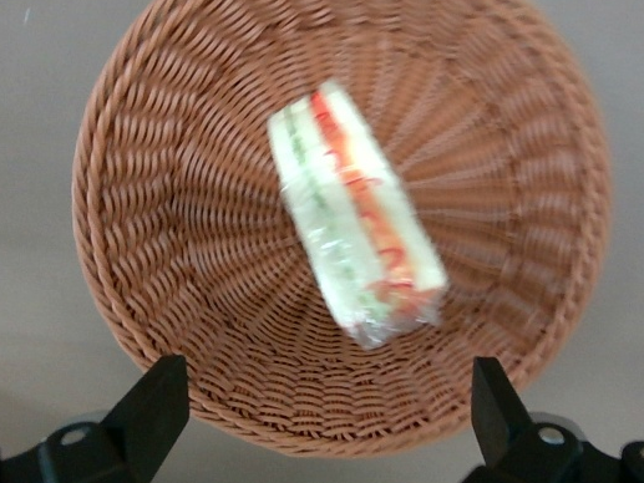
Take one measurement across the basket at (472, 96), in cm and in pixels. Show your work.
Physical size ≈ 28.9 cm
Edges: (74, 193), (608, 193)
Size in pixels = 608 - 74 = 534 px
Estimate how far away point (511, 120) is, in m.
0.288
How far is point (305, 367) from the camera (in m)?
0.320
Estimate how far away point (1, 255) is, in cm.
32.2
